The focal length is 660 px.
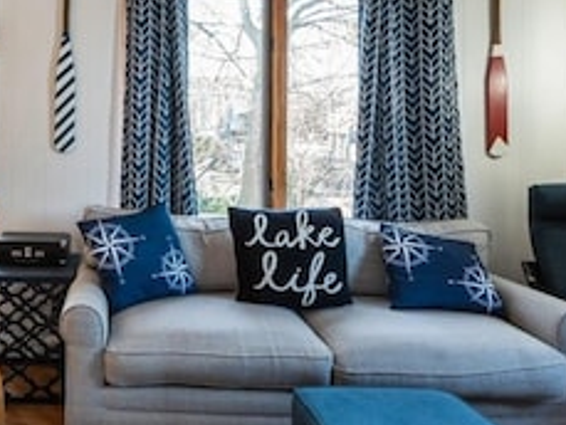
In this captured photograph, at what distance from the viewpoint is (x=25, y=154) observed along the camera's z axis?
3.34 m

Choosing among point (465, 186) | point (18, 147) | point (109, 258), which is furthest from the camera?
point (465, 186)

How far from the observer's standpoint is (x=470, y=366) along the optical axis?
2.74 m

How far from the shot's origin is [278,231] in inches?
121

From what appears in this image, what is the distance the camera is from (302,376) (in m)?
2.61

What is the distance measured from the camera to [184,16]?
3422 millimetres

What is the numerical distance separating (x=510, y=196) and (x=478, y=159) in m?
0.27

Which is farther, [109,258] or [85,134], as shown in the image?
[85,134]

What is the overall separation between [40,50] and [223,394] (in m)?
1.99

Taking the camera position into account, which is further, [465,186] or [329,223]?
[465,186]

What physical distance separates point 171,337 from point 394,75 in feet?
6.39

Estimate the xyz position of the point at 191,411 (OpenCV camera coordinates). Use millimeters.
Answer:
(-363, 736, 2550)

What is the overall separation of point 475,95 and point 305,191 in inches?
41.1

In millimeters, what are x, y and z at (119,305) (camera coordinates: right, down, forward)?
(-692, 390, 2747)

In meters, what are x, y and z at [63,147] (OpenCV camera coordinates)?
(-1.17, -0.35, 3.36)

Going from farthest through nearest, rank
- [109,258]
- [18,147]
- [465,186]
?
1. [465,186]
2. [18,147]
3. [109,258]

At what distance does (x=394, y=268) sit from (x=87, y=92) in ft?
5.68

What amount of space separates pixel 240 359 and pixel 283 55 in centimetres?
184

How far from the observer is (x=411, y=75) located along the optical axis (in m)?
3.77

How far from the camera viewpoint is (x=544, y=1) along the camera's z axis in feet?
13.3

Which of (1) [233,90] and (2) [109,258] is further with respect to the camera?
(1) [233,90]

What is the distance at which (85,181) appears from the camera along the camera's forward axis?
3451 millimetres

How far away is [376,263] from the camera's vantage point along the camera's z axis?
3.41 m
